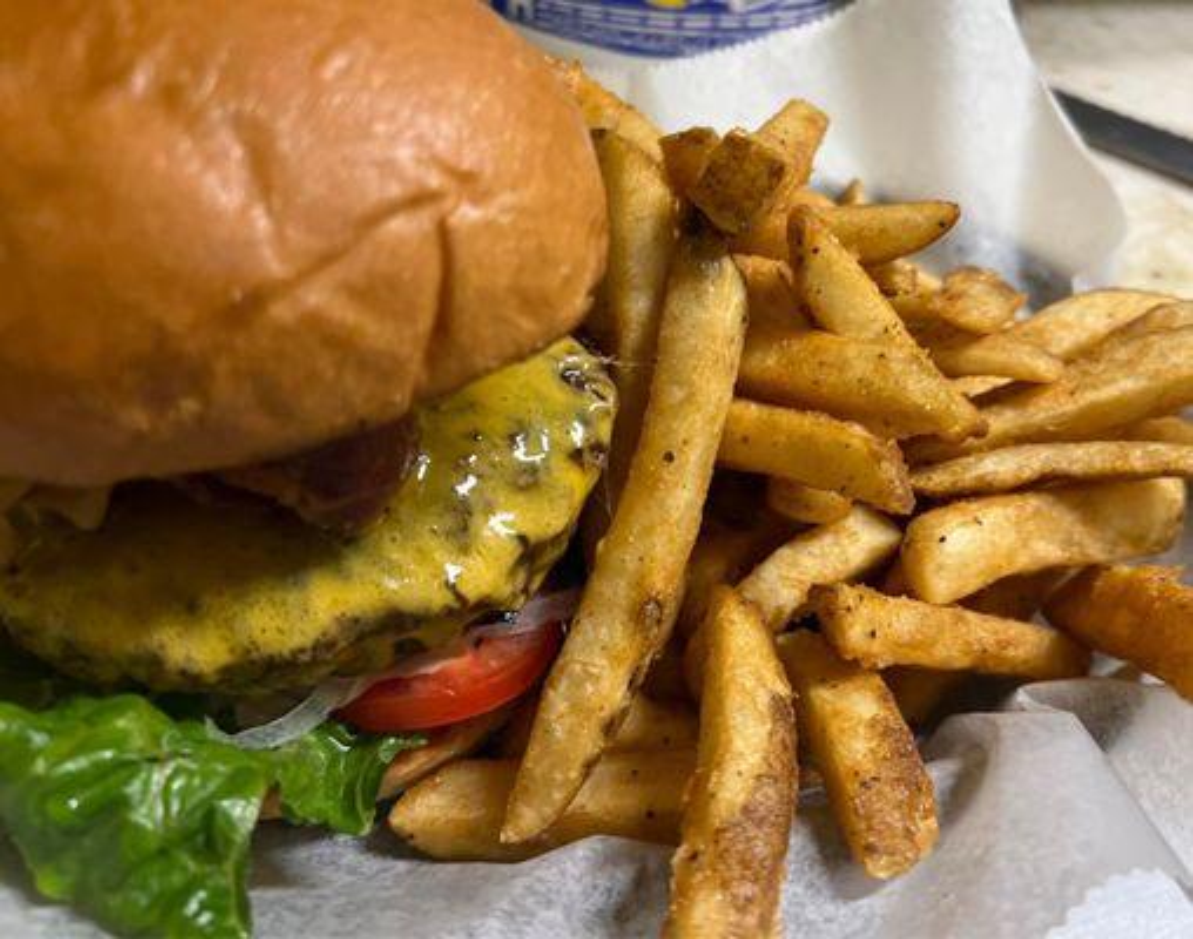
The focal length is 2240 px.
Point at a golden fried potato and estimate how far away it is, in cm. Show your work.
Location: (639, 538)
Endpoints: (536, 834), (729, 257)
Size in pixels = √((729 - 536)² + (834 - 257)²) = 608 px
Real size ≈ 9.8 cm
Depth = focal length × real size / size in pixels = 2240 × 9.8 / 608 = 36.1 cm
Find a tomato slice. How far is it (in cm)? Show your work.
Location: (459, 684)
Endpoints: (348, 721), (562, 639)
Size in pixels = √((562 - 348)² + (721 - 639)²) = 229 px
Real size ≈ 3.8 cm
Depth = focal length × real size / size in pixels = 2240 × 3.8 / 229 = 37.2 cm
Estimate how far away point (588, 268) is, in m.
0.34
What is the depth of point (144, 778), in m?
0.34
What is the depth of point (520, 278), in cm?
32.8
